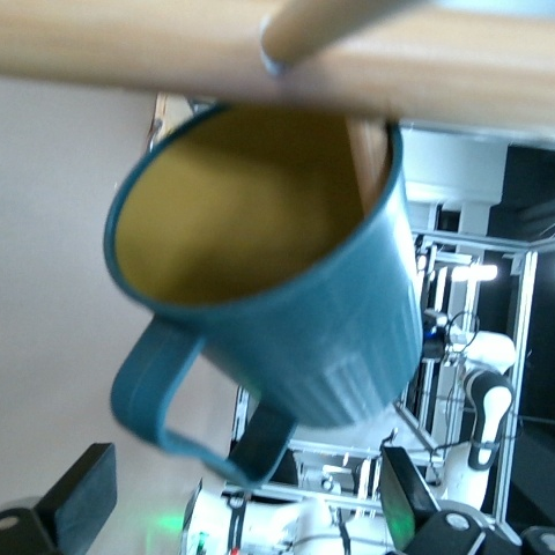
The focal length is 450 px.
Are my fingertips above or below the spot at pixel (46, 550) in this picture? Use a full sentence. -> In the picture, the fingertips are above the spot at pixel (46, 550).
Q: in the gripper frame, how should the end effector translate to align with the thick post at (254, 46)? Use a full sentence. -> The in-plane displacement between the gripper axis and the thick post at (254, 46) amounts to 0.5 cm to the right and 11.7 cm up.
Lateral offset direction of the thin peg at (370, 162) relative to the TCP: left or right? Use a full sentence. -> Compared with the jaws, the thin peg at (370, 162) is off to the right.
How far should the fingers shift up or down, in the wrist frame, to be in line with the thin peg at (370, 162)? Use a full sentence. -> On the wrist cam picture, the thin peg at (370, 162) is away from where the fingers aim, vertically, by 9.7 cm up.
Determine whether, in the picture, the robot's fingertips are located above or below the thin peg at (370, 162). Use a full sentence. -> The robot's fingertips appear below the thin peg at (370, 162) in the picture.
